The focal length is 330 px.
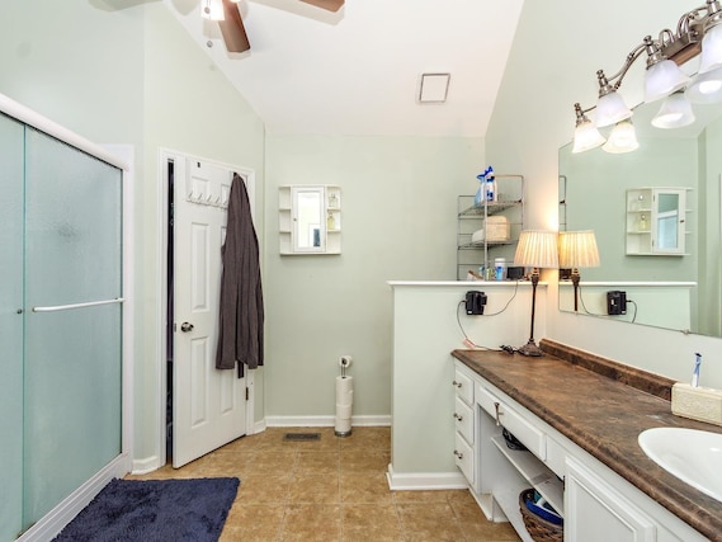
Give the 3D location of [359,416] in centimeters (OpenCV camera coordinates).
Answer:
(-2, 129, 289)

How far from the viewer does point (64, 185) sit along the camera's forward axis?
1.60 metres

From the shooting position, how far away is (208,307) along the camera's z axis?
2345 mm

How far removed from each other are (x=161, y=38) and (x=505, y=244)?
283cm

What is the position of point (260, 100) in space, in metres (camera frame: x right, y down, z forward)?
(-0.84, -1.41, 2.67)

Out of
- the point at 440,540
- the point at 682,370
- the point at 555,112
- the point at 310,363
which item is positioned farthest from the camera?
the point at 310,363

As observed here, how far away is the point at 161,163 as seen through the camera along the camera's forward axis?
84.0 inches

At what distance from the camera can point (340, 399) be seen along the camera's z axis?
2709 millimetres

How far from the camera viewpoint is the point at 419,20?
223 centimetres

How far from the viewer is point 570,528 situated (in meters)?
1.02

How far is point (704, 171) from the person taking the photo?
1.19m

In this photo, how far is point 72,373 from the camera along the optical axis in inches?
65.5

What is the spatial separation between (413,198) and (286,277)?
1353mm

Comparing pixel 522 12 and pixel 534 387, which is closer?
pixel 534 387

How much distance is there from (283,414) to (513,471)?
6.13 ft

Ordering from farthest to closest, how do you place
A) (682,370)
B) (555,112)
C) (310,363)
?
(310,363), (555,112), (682,370)

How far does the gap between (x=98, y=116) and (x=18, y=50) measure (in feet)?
2.23

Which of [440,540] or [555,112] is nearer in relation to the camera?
[440,540]

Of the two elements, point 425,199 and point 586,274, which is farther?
point 425,199

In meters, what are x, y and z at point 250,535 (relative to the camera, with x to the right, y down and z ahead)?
(-0.56, 1.33, 1.61)

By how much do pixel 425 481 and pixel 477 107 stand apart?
2.83 meters

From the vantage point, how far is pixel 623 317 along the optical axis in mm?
1527

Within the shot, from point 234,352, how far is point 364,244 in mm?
1415
